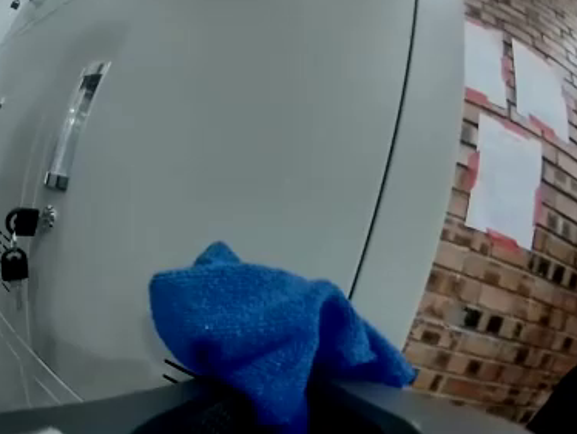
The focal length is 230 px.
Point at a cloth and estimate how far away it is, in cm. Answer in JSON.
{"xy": [259, 329], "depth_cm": 7.6}
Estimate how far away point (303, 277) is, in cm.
10.2
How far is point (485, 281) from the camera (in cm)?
46.5
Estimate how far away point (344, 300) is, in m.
0.090
